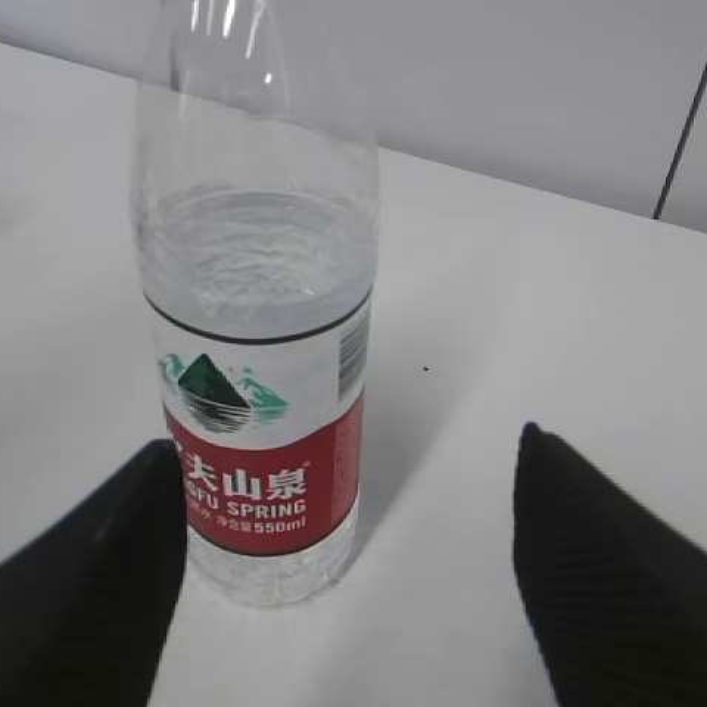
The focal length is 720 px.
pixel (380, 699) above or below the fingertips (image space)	below
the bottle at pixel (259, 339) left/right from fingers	21 mm left
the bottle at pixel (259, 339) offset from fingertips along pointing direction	57 mm
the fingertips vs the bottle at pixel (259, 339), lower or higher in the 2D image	lower
